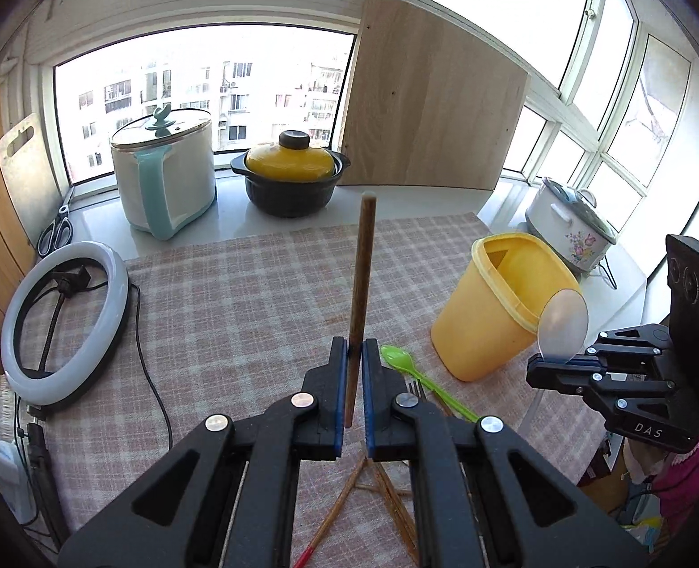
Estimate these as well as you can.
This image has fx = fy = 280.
distance camera the point at (167, 183)
Measure in centimeters. Number only.
Answer:
27.5
Depth comparison between the point at (217, 363) and the point at (357, 41): which is farther?
Answer:
point at (357, 41)
Tell me the distance from the viewpoint to the point at (437, 129). Measure in centimeters. Number only.
Answer:
53.2
How far into the scene is the point at (457, 159), counting from the camera? Measure in centimeters. Number only.
Answer:
61.5
Out of the point at (171, 74) and the point at (391, 381), which is closer in?
Answer:
point at (391, 381)
